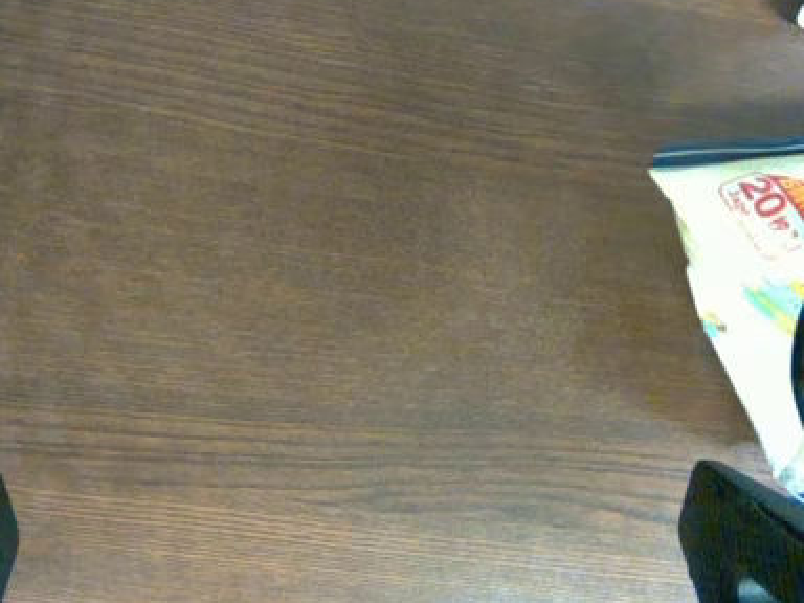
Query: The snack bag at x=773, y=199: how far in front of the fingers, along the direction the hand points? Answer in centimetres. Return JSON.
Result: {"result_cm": 21}
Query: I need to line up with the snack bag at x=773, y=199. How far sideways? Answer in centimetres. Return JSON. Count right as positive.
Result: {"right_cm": 19}
